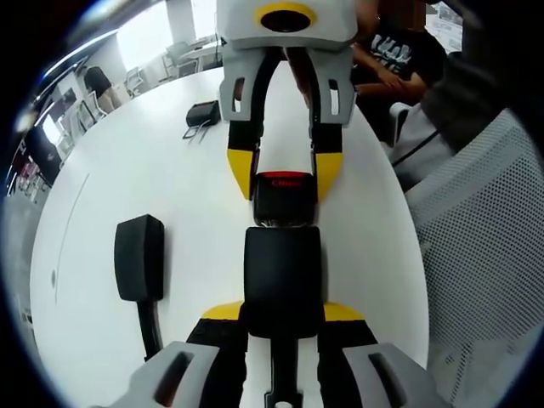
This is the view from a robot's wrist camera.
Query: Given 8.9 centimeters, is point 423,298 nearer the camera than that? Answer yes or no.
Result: no
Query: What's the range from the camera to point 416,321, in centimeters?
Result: around 11 centimeters
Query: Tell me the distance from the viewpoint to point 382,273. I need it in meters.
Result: around 0.13 meters
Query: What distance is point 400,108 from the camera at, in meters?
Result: around 0.44 meters
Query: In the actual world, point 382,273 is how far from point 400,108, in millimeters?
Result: around 620 millimeters
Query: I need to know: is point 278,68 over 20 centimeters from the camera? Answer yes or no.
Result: yes
